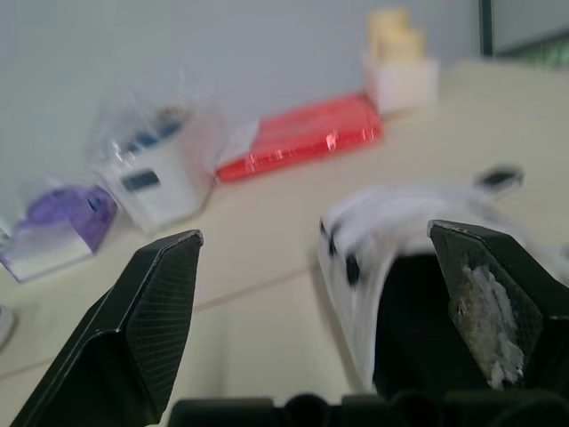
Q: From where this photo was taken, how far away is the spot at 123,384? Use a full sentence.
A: From the lens, the spot at 123,384 is about 6.1 cm away.
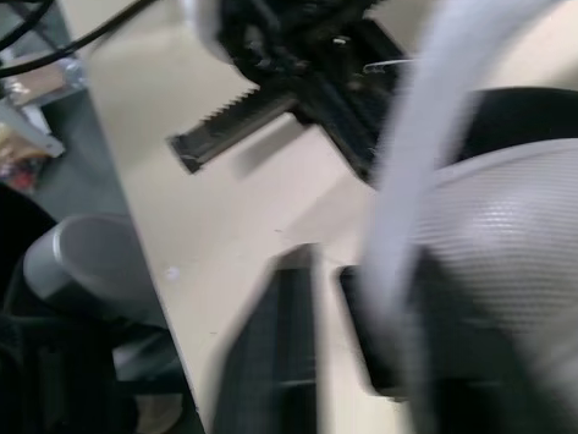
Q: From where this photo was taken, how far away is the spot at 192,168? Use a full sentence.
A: From the lens, the spot at 192,168 is about 17.4 cm away.
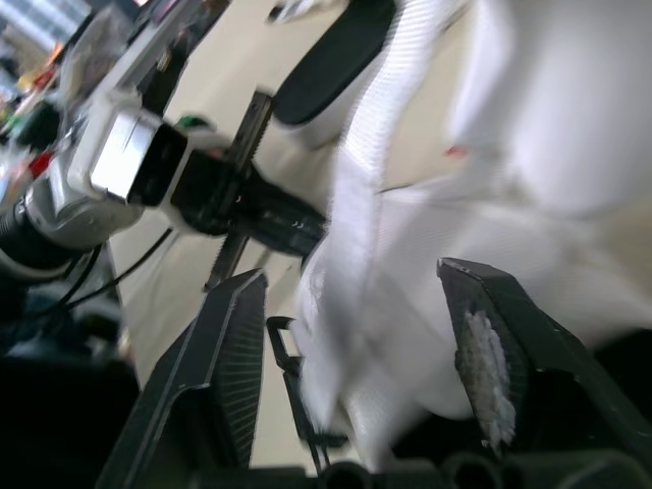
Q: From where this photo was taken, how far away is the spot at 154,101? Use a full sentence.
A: From the lens, the spot at 154,101 is about 19.3 cm away.
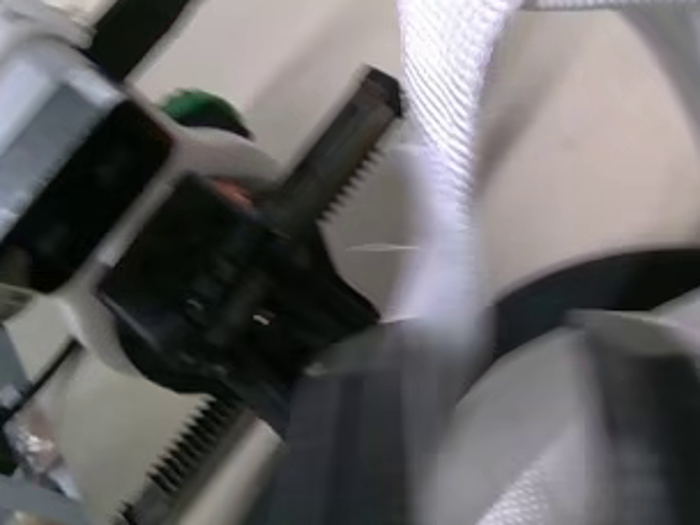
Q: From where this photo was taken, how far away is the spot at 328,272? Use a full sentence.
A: From the lens, the spot at 328,272 is about 20.5 cm away.
